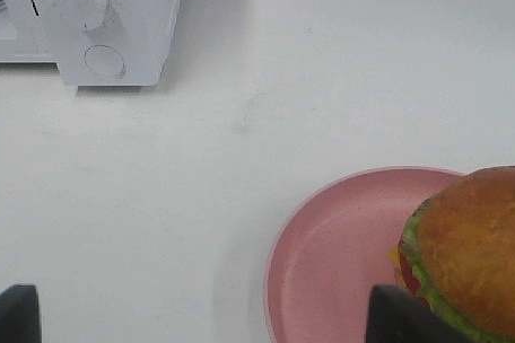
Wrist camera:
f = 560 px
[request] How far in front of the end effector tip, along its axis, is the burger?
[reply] 5.3 in
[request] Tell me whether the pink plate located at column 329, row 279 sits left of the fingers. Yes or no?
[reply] no
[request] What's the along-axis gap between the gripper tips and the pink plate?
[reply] 9.1 in
